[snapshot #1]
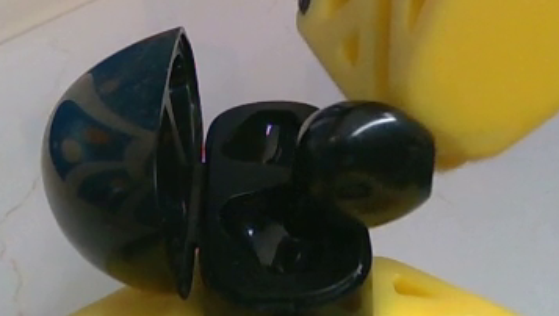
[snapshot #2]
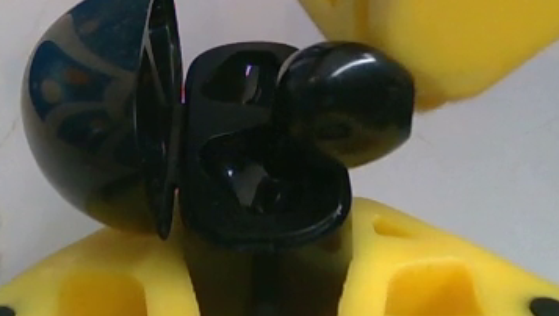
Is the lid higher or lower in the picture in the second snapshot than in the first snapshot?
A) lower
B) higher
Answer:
B
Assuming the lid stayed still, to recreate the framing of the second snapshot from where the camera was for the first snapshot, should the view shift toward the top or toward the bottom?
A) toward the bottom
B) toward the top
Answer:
A
